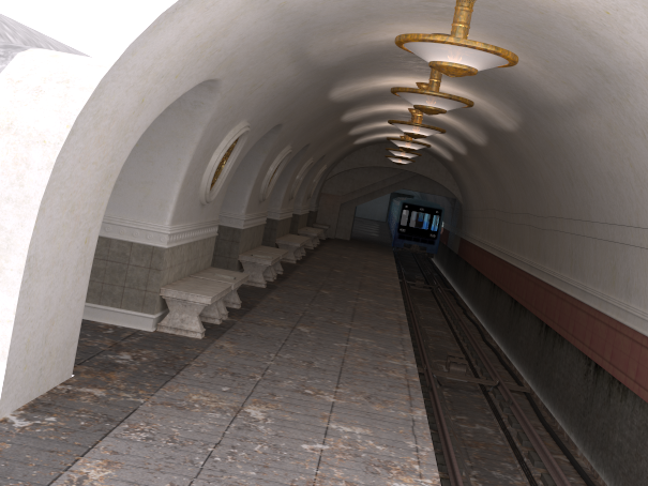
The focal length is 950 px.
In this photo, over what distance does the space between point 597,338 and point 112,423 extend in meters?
7.87

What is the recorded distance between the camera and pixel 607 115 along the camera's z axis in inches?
404

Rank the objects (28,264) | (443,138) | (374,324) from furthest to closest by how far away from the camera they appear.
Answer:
(443,138)
(374,324)
(28,264)

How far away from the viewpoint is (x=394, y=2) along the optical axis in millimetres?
9374

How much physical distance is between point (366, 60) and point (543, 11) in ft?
16.1

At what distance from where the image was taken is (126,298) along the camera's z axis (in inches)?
435

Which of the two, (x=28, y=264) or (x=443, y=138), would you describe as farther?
(x=443, y=138)

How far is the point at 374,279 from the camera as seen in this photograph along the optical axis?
73.9ft

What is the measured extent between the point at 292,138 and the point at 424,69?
449cm

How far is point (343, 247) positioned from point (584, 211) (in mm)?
18724

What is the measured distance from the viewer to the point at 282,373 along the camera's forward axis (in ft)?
32.8

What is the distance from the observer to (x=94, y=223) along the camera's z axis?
26.3 ft

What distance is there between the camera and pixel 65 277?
25.0 feet

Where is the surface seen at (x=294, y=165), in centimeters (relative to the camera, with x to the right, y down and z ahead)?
(-71, -185, 2257)

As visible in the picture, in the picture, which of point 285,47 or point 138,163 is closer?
point 285,47

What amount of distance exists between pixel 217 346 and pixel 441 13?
14.6 feet

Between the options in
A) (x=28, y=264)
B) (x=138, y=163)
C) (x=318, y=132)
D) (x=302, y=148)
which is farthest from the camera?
(x=302, y=148)

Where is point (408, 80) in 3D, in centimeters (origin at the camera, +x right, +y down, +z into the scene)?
(143, -274, 1587)

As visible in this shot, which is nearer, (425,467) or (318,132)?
(425,467)

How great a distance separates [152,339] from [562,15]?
5.54 m

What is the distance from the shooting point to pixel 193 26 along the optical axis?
7275 millimetres

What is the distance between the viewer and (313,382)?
9.79 m

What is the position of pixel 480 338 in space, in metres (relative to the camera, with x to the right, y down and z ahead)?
(3.82, 2.34, 23.23)
